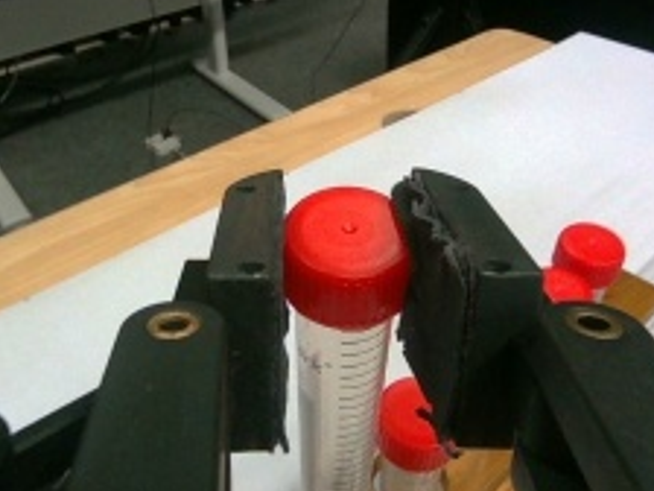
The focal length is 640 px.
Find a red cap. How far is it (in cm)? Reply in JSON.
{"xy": [348, 261], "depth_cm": 8.8}
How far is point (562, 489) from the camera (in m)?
0.07
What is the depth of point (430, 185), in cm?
9.5
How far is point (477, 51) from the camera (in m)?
0.68
